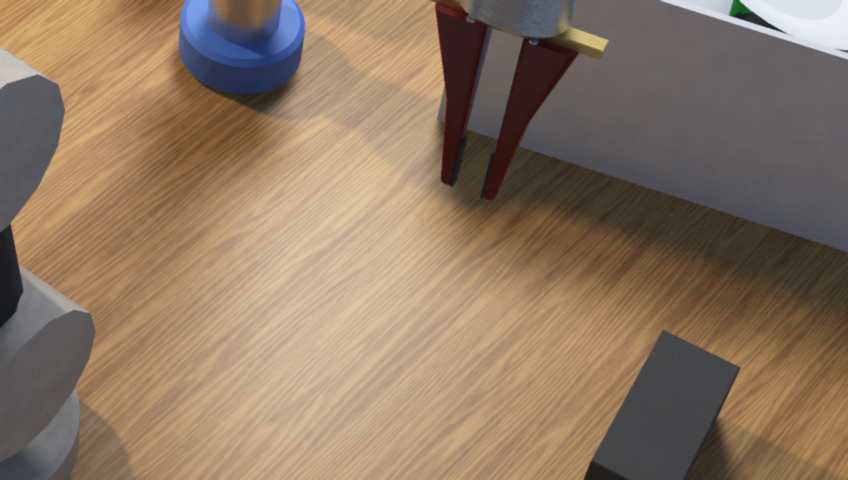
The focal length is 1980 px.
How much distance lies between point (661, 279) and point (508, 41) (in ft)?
0.625

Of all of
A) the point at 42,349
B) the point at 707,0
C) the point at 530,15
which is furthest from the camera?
the point at 707,0

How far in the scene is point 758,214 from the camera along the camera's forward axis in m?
1.372

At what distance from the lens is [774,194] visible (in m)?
1.353

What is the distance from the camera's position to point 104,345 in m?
1.236

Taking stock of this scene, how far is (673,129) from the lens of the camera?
1335mm

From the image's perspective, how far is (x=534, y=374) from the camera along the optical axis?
1.269 meters

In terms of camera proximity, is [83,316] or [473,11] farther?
[83,316]

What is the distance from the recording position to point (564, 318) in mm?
1301

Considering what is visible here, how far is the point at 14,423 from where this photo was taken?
3.549 feet

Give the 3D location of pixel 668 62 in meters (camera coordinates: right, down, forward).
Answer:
(0.160, -0.116, 1.292)

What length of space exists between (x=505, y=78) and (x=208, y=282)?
248mm

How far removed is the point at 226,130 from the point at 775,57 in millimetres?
376

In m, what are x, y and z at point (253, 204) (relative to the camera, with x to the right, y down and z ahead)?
(-0.114, -0.024, 1.324)

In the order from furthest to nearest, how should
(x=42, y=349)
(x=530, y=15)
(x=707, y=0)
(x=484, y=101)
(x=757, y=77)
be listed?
(x=707, y=0) → (x=484, y=101) → (x=757, y=77) → (x=42, y=349) → (x=530, y=15)

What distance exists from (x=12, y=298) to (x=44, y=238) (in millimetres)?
248

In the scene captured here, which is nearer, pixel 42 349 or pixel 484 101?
pixel 42 349

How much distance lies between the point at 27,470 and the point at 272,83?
367mm

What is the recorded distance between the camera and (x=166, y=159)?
1337 millimetres

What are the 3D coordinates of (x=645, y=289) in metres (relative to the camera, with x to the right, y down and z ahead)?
(0.149, 0.033, 1.326)

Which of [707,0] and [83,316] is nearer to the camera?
[83,316]

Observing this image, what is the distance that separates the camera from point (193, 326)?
4.116 ft

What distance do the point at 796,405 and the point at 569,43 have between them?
0.384 meters
